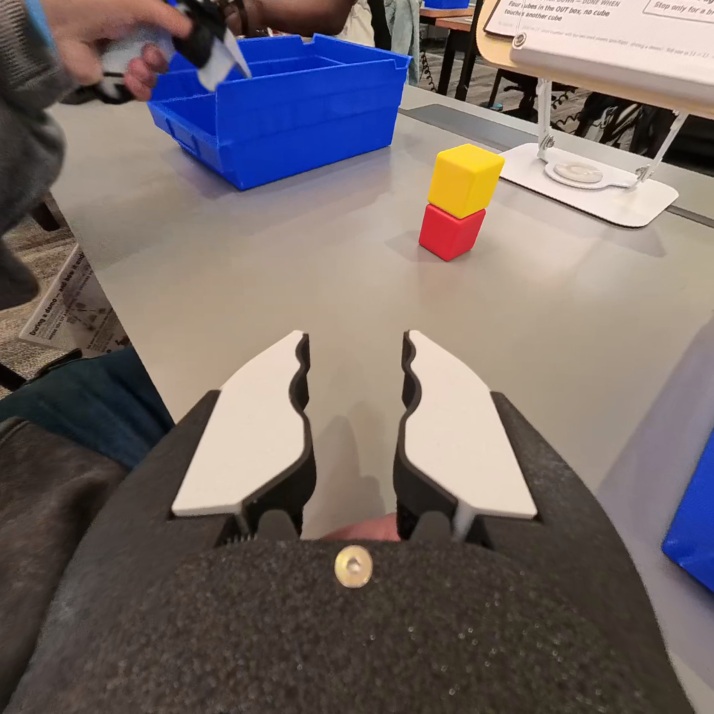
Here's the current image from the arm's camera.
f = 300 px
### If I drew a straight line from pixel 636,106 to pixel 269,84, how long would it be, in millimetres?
2227 millimetres.

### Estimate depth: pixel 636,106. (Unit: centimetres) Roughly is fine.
157 centimetres.

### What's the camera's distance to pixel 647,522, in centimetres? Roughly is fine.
16 centimetres.

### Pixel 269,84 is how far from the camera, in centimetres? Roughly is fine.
31 centimetres.

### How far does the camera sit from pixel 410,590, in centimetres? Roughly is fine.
5 centimetres.

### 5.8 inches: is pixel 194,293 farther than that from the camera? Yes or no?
Yes.

